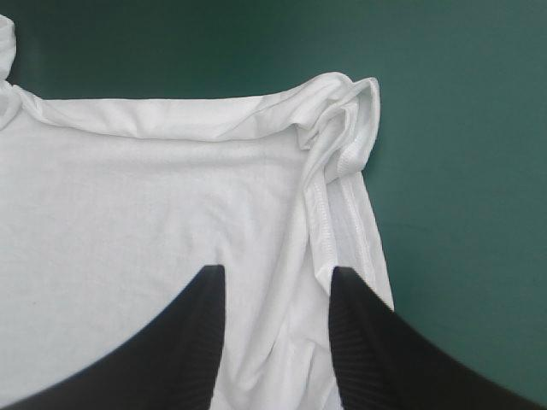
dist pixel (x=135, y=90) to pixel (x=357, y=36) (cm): 21.2
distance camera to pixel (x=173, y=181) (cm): 37.9
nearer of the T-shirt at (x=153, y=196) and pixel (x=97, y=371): pixel (x=97, y=371)
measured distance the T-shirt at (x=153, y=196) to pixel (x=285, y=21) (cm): 19.8
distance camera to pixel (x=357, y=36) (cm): 36.4
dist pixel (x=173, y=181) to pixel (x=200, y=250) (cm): 6.8
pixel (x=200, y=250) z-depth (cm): 35.9
